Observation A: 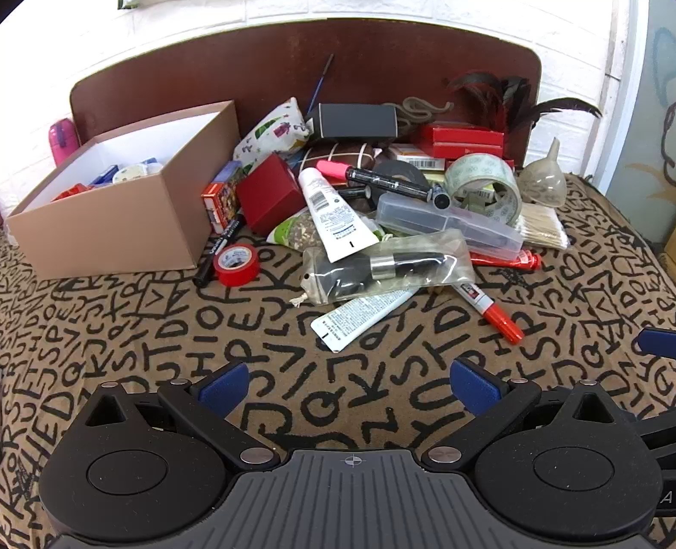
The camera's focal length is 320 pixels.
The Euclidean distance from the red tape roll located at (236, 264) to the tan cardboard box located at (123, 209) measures 5.4 inches.
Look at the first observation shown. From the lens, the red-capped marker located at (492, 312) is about 10.3 inches away.
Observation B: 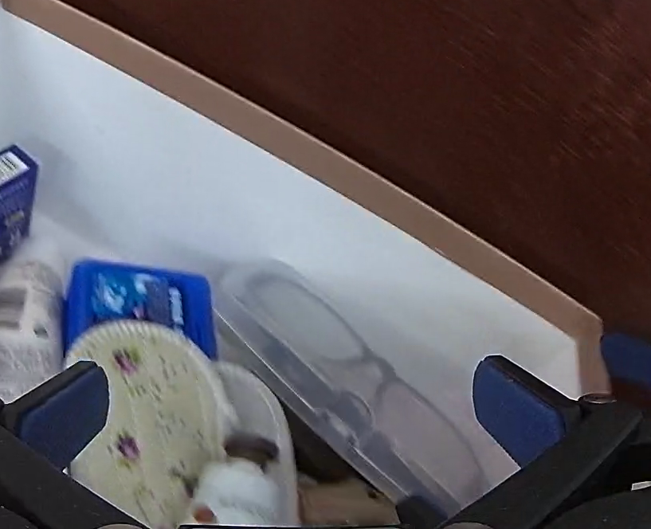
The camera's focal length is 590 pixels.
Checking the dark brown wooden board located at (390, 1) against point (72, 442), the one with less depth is point (72, 442).
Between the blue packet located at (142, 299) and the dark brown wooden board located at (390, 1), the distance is 5.8 inches.
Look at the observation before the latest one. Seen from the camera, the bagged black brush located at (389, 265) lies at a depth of 11.1 inches.
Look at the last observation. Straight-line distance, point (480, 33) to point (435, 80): 1.0 inches.
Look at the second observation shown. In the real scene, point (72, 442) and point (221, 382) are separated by 3.8 inches, point to point.
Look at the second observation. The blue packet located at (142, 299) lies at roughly 8.8 inches from the camera.
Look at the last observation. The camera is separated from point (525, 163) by 8.9 inches.
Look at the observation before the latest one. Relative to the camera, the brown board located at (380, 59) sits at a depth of 16.3 inches.
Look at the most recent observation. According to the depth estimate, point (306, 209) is 9.7 inches from the camera.
